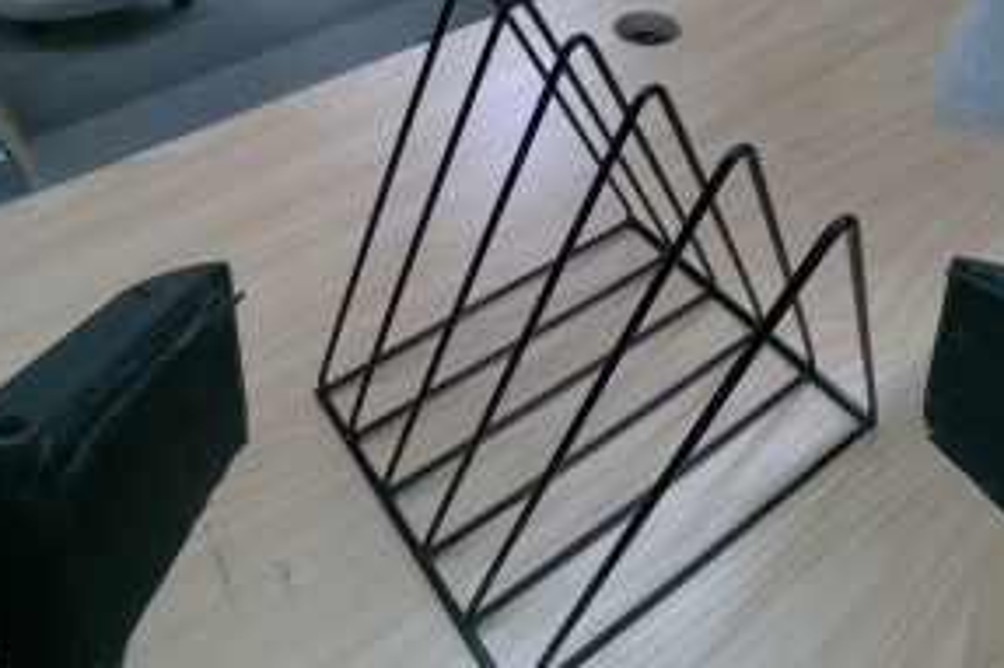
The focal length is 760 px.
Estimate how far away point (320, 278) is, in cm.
40.1
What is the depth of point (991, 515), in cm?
29.9
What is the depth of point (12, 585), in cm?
5.8
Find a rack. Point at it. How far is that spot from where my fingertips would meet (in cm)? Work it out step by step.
Where the fingertips would meet: at (565, 299), depth: about 11.4 cm
Rack: at (533, 424), depth: about 33.6 cm
Forward = object depth - fingertip depth = 33.6 - 11.4 = 22.2 cm
Right of the fingertips: about 0.5 cm
Down from the fingertips: about 7.0 cm
Straight-line distance = sqrt(forward^2 + right^2 + down^2) = sqrt(22.2^2 + 0.5^2 + 7.0^2) = 23.3 cm
